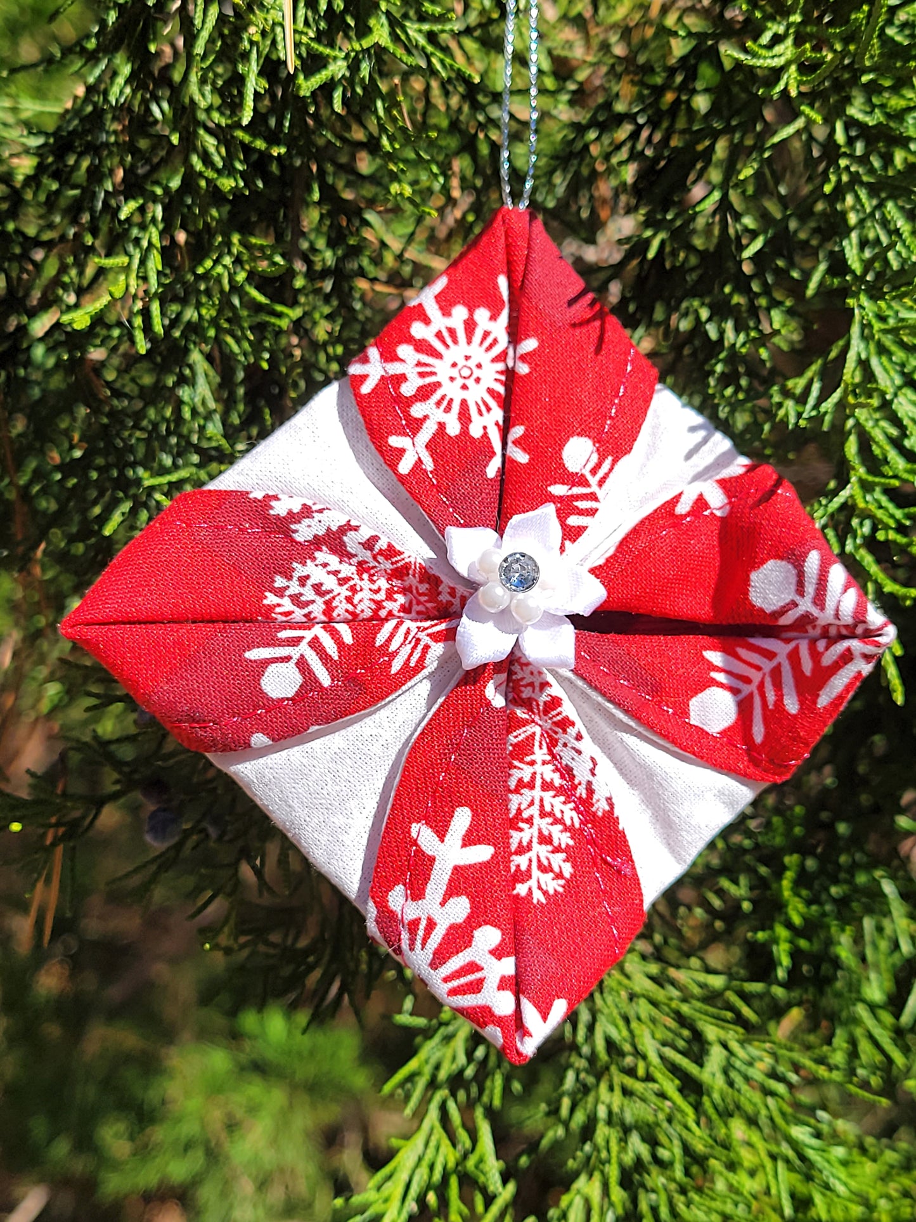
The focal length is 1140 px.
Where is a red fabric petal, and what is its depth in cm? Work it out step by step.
Pixel: (504, 859)
Endpoints: (490, 669), (519, 1061)
Span in pixels = √((519 - 490)² + (1061 - 669)²) = 393 px
Physical span ≈ 6.0 cm
Distance = focal length · physical span / span in pixels = 1140 · 6.0 / 393 = 17.4 cm
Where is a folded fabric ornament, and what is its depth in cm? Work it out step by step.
Pixel: (496, 631)
Endpoints: (349, 368), (643, 918)
Span in pixels = √((643 - 349)² + (918 - 368)²) = 624 px
Physical span ≈ 9.7 cm
Distance = focal length · physical span / span in pixels = 1140 · 9.7 / 624 = 17.7 cm
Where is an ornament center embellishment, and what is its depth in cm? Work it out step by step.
Pixel: (520, 590)
Endpoints: (509, 519), (534, 661)
Span in pixels = √((534 - 509)² + (661 - 519)²) = 144 px
Physical span ≈ 2.1 cm
Distance = focal length · physical span / span in pixels = 1140 · 2.1 / 144 = 16.6 cm
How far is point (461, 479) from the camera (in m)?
0.176
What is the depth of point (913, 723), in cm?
23.4
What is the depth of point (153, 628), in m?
0.167
